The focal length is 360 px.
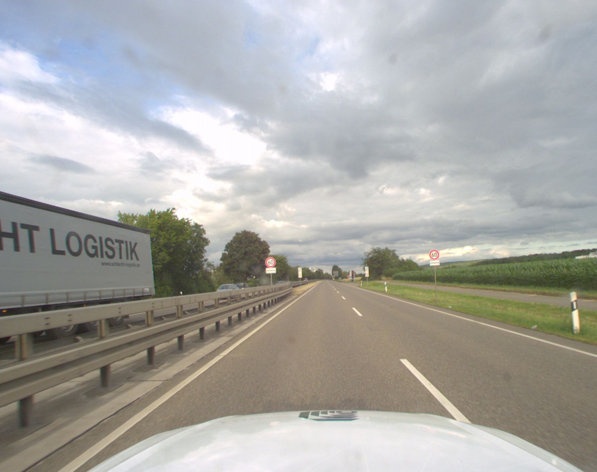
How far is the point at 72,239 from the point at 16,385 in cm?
965

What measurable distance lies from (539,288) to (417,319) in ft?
50.6

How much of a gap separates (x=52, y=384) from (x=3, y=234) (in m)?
7.80

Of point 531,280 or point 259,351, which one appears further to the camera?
point 531,280

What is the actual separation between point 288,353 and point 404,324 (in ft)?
17.2

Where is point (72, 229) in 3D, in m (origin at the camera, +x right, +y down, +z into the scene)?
(-7.20, -0.15, 12.12)

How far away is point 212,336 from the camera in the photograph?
9737 mm

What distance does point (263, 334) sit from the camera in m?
9.65

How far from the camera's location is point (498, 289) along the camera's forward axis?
27047 millimetres

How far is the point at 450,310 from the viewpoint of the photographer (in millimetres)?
14814

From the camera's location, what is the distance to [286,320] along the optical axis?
12.8m

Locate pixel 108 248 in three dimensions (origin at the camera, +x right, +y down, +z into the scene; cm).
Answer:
(-693, 52, 1366)

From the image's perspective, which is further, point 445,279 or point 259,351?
point 445,279

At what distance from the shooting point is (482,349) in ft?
22.6

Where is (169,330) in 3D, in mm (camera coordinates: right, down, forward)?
(-2340, 1711, 6569)

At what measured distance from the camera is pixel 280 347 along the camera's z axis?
7.79 m

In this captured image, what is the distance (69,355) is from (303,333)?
21.4ft

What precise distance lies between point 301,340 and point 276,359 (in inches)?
81.9

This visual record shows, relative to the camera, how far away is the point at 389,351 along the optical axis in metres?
6.94

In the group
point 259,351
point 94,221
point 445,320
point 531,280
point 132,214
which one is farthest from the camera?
point 132,214

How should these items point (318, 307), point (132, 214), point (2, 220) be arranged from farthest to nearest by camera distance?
point (132, 214), point (318, 307), point (2, 220)

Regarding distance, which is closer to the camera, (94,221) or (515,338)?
(515,338)

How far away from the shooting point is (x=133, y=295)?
49.1ft
